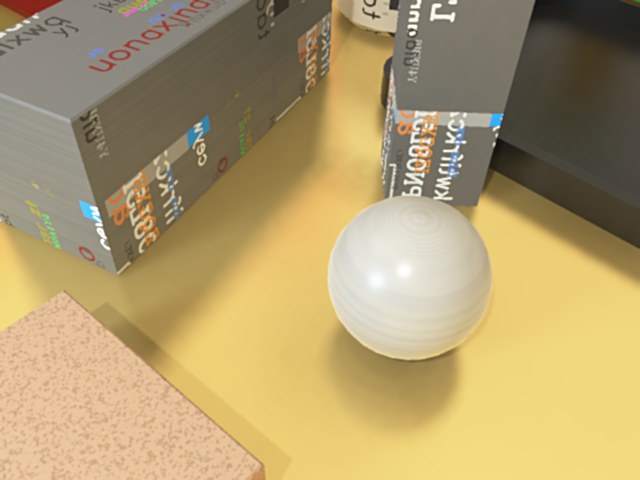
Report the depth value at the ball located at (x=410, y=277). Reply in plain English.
The camera is 186 mm from the ball located at (x=410, y=277).
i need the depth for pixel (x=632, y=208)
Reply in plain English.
I'd say 260 mm.
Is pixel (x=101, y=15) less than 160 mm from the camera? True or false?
false
